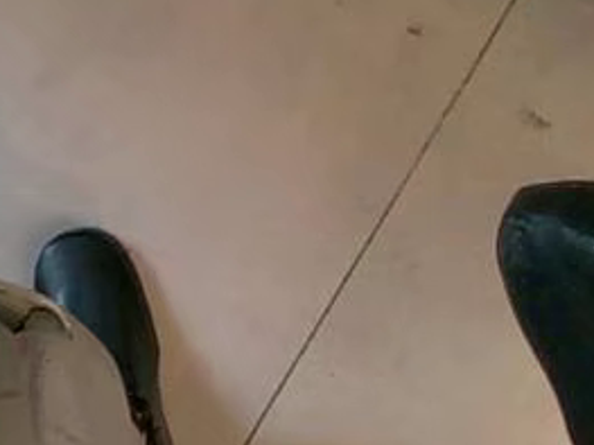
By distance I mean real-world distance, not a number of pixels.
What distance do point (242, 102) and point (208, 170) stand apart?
5.1cm

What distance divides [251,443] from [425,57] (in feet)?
0.943

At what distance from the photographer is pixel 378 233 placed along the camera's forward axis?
642mm

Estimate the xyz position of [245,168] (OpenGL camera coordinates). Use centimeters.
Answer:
(-3.7, 3.7, -62.3)

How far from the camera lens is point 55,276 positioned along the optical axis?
1.914ft

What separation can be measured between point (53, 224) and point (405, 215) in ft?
0.784

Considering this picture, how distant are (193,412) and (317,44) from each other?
0.864 ft

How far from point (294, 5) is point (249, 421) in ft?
0.928

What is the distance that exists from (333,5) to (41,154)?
0.733 feet

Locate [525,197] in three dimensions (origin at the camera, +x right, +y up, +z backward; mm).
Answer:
(24, 3, -104)

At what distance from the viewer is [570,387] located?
99 millimetres

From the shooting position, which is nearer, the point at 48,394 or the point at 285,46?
the point at 48,394

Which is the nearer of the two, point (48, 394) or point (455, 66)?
point (48, 394)

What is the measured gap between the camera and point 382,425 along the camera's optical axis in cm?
65.2

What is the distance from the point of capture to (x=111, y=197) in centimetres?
61.2

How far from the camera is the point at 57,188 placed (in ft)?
1.988

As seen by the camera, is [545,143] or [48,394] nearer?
[48,394]

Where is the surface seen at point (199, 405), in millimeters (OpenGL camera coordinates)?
(-68, -123, -634)

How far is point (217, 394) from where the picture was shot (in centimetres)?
63.5

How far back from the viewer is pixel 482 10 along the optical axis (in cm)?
64.0

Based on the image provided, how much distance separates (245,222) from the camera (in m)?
0.627
